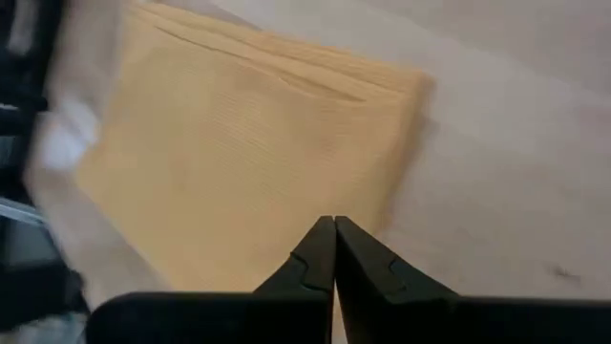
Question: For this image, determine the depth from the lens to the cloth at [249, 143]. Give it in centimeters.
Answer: approx. 26.4 cm

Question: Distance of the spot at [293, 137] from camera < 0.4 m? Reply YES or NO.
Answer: YES

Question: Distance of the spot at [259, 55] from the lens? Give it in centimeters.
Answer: approx. 25.9 cm

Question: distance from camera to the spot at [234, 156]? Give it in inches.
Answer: approx. 10.8 in

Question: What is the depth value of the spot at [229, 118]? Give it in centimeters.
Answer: approx. 27.7 cm

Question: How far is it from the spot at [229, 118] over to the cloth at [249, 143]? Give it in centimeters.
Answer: approx. 3.4 cm

